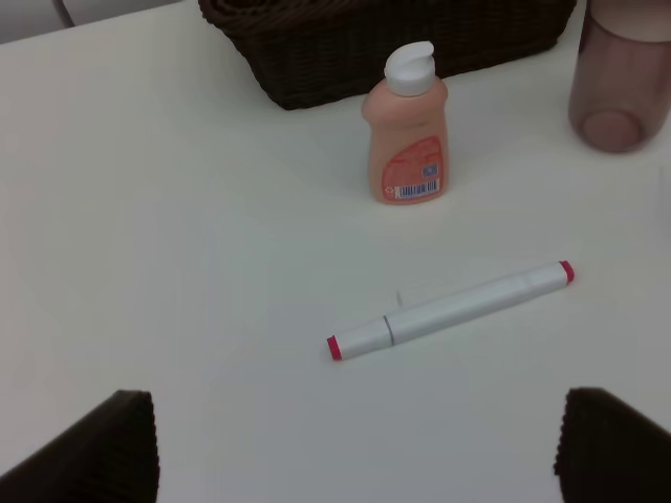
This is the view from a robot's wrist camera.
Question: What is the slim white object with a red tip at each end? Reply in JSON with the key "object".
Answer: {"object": "marker"}

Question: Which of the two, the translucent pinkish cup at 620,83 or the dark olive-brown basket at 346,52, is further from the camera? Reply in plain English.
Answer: The dark olive-brown basket is more distant.

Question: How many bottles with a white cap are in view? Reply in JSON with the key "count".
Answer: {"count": 1}

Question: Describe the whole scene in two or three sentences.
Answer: A white tabletop holds a white marker with red ends, with a small peach-pink bottle standing behind it. A dark woven basket sits along the back, and a translucent pinkish cup is at the upper right. Two dark gripper fingers reach in from the lower corners.

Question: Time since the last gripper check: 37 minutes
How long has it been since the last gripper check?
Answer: It has been 37 minutes since the last gripper check.

